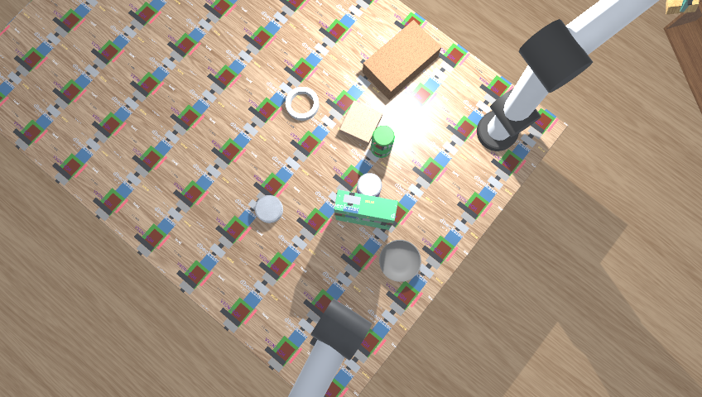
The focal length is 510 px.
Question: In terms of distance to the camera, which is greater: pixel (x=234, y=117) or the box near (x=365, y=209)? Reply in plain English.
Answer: Pixel (x=234, y=117).

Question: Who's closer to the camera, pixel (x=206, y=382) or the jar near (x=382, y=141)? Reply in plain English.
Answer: The jar near (x=382, y=141) is closest.

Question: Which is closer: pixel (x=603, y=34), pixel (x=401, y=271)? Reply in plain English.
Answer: Going with pixel (x=603, y=34).

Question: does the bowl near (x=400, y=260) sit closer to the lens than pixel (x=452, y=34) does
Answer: yes

